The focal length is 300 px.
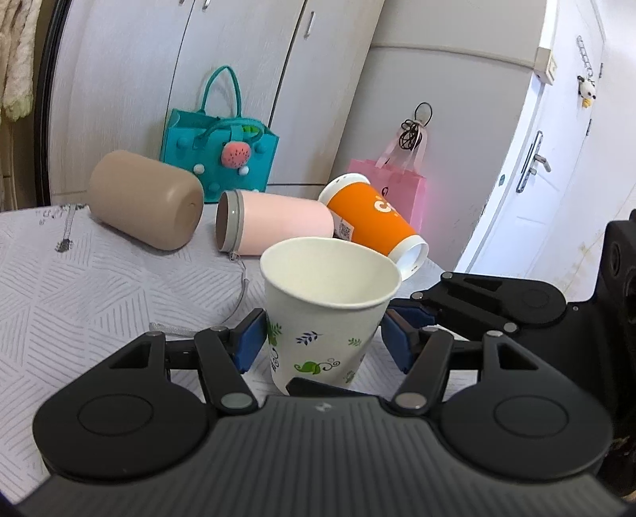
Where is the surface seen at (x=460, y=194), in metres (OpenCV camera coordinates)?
(0.408, -0.148, 0.798)

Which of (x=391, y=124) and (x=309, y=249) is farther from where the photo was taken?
(x=391, y=124)

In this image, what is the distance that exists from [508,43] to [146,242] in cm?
98.1

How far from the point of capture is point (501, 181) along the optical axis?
719 millimetres

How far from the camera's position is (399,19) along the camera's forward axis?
2.879 feet

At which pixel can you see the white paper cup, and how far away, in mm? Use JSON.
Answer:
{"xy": [330, 318], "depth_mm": 111}

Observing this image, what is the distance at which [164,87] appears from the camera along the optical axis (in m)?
0.638

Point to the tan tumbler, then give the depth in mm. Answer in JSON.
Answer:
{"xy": [147, 199], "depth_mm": 214}

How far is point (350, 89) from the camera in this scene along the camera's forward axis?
3.436 feet

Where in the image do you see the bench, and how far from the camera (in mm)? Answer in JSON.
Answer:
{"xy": [99, 286], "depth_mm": 179}

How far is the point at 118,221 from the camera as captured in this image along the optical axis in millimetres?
222

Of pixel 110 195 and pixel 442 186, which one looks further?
pixel 442 186

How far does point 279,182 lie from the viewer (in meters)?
1.088

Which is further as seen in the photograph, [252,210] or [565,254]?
[565,254]

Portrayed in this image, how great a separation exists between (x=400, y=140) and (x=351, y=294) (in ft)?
2.852

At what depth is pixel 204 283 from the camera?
0.230 metres

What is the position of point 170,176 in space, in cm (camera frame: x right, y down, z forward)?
(-13.1, -5.9, 22.8)

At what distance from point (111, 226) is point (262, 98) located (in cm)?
76.2

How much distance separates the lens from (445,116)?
810 mm

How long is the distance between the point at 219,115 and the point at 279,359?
82.9cm
